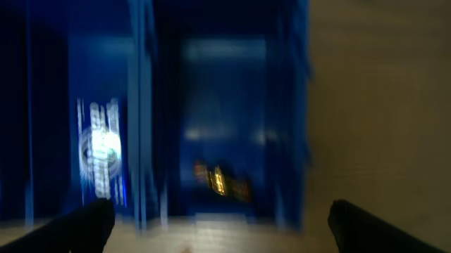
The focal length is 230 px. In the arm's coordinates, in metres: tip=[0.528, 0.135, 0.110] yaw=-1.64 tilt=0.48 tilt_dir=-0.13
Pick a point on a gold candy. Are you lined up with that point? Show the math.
Gold candy: pixel (222, 179)
Going straight down, the gripper lands at: (221, 159)
Gap right in the picture ≈ 0.001 m
Gap up in the picture ≈ -0.019 m
Picture right, in the arm's axes = (cos(yaw), sin(yaw)) = (cos(-1.64), sin(-1.64)) = (-0.069, -0.998)
Picture up, in the arm's axes = (-sin(yaw), cos(yaw)) = (0.998, -0.069)
Move = gap right × picture right + gap up × picture up = 0.001 × (-0.069, -0.998) + (-0.019) × (0.998, -0.069) = (-0.019, 0.000) m
Target = tip + move = (0.528, 0.135) + (-0.019, 0.000) = (0.509, 0.135) m
Distance to move = √((-0.019)² + 0.000²) = 0.019 m
Lined up (within 0.02 m)? 0.019 < 0.02, so yes
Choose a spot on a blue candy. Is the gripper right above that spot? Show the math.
Blue candy: pixel (99, 154)
Going straight down, the gripper lands at: (221, 159)
Gap right in the picture ≈ -0.090 m
Gap up in the picture ≈ 0.008 m
Picture right, in the arm's axes = (cos(yaw), sin(yaw)) = (cos(-1.64), sin(-1.64)) = (-0.069, -0.998)
Picture up, in the arm's axes = (-sin(yaw), cos(yaw)) = (0.998, -0.069)
Move = gap right × picture right + gap up × picture up = -0.090 × (-0.069, -0.998) + 0.008 × (0.998, -0.069) = (0.014, 0.089) m
Target = tip + move = (0.528, 0.135) + (0.014, 0.089) = (0.542, 0.224) m
Distance to move = √(0.014² + 0.089²) = 0.090 m
Lined up (within 0.02 m)? 0.090 ≥ 0.02, so no
